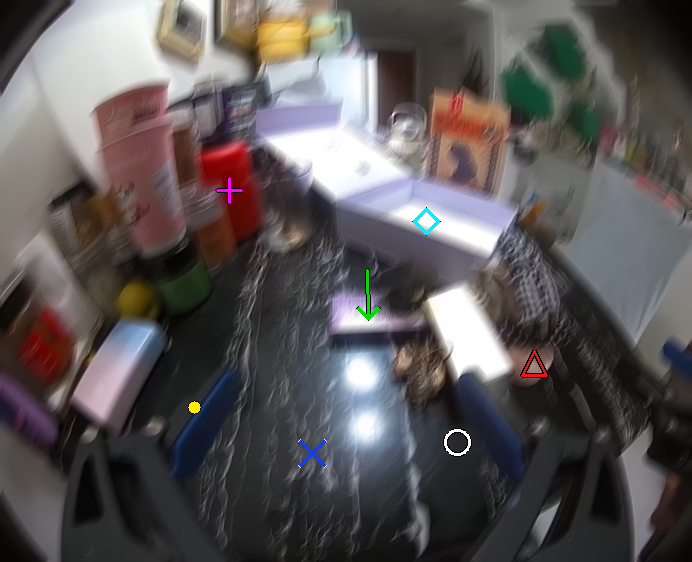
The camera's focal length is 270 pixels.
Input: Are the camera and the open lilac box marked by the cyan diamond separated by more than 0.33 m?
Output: Yep.
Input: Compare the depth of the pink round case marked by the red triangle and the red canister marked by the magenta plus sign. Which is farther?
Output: Out of the pink round case marked by the red triangle and the red canister marked by the magenta plus sign, the one further from the camera is the red canister.
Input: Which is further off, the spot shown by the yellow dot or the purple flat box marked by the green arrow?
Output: Of the spot shown by the yellow dot and the purple flat box marked by the green arrow, the more remote from the camera is the purple flat box marked by the green arrow.
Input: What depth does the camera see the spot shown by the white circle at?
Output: The camera sees the spot shown by the white circle at a depth of 0.161 m.
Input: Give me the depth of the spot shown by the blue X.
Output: Measured from the camera, the spot shown by the blue X is 0.162 m away.
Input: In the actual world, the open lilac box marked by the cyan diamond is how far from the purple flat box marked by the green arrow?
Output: The open lilac box marked by the cyan diamond and the purple flat box marked by the green arrow are 0.269 m apart.
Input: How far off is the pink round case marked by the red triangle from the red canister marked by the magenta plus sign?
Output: The 3D distance between the red canister marked by the magenta plus sign and the pink round case marked by the red triangle comes to 0.424 m.
